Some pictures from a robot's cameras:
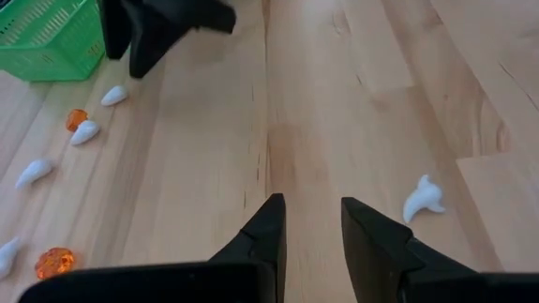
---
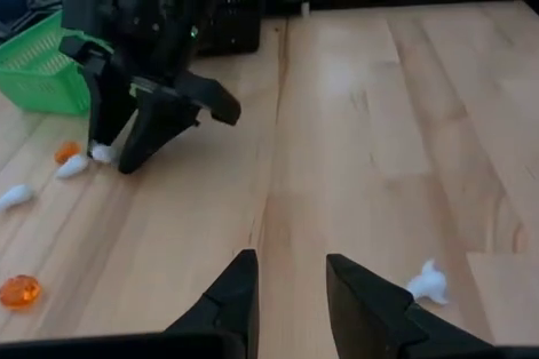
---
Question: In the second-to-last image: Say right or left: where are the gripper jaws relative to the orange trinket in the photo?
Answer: Right.

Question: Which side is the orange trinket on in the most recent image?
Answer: Left.

